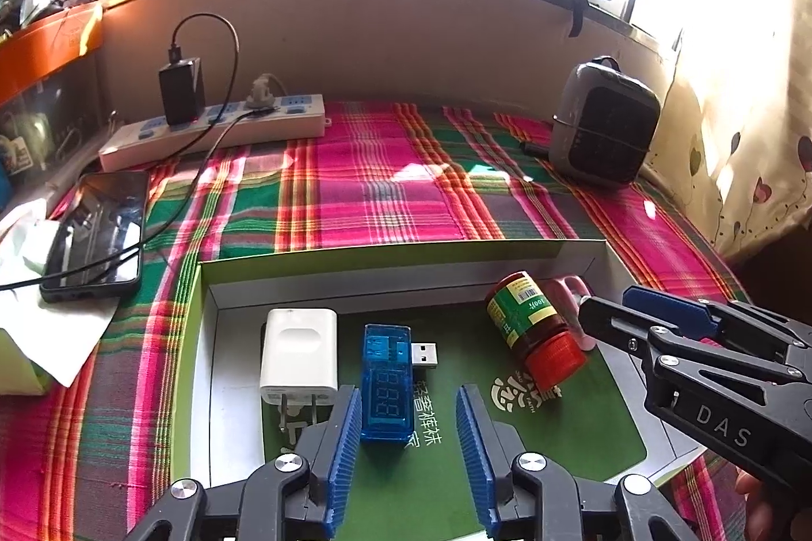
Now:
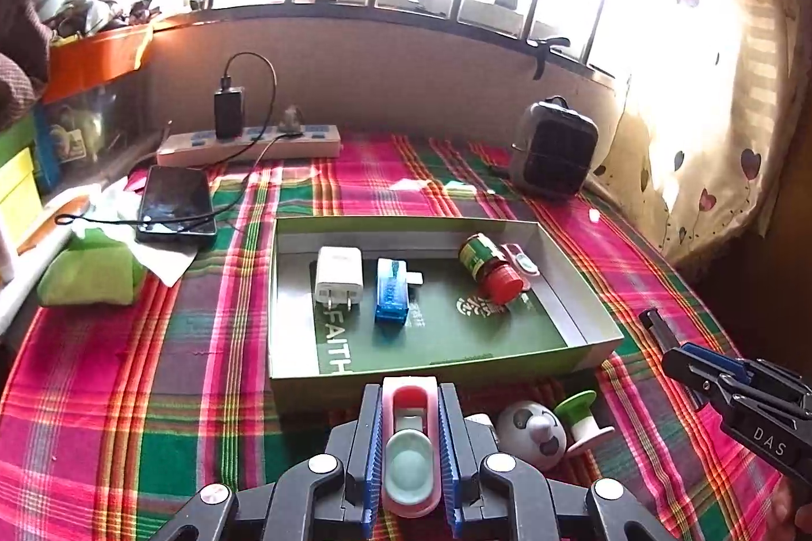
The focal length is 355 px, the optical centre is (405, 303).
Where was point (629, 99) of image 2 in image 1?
[680, 66]
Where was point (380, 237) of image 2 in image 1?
[370, 275]
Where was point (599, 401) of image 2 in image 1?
hidden
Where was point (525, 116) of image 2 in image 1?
[570, 80]
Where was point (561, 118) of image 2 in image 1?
[616, 85]
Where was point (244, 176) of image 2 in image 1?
[196, 174]
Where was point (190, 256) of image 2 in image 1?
[106, 318]
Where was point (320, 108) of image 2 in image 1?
[305, 73]
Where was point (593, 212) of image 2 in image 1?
[648, 205]
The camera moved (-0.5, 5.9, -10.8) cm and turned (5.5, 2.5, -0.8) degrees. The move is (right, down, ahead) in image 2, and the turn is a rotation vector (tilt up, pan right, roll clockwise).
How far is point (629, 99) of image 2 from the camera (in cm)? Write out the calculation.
Match in image 1: (680, 66)
Lens distortion: too large to triangulate
Depth ≈ 50.9 cm
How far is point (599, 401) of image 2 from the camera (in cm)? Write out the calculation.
Match in image 1: hidden, so can't triangulate
Depth ≈ 22.7 cm
